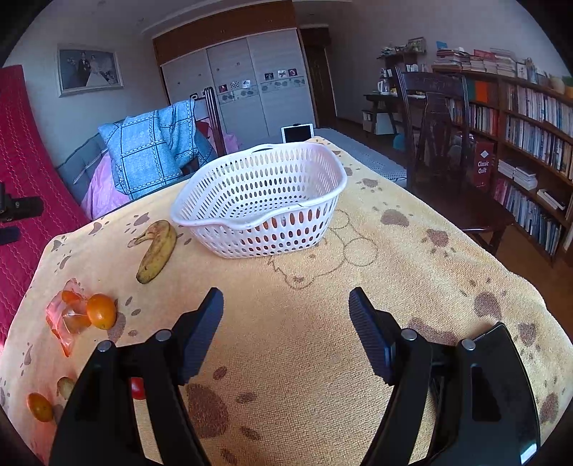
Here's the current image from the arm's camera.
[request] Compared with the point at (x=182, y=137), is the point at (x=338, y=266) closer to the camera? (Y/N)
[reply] Y.
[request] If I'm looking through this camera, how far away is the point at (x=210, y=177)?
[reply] 276mm, roughly.
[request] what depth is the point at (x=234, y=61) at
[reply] It's about 2696mm away.
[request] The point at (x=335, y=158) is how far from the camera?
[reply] The camera is 212mm from the point at (x=335, y=158).
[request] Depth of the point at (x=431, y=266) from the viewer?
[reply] 167mm.
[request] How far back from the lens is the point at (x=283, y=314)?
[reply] It's 170mm away.
